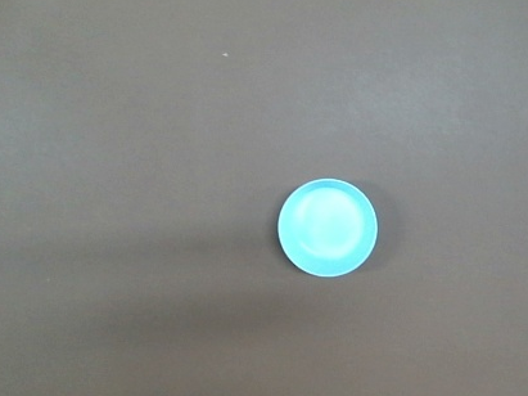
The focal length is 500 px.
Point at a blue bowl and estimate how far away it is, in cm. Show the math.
Pixel: (329, 226)
Edges: (278, 228), (377, 228)
Size in the image = 377 - 278 = 99 px
Actual size ≈ 12.3 cm
Distance from the camera = focal length × actual size / size in the image = 500 × 12.3 / 99 = 62.1 cm
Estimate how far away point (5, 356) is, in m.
0.688
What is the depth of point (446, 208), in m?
0.640
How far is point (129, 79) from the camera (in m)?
0.625
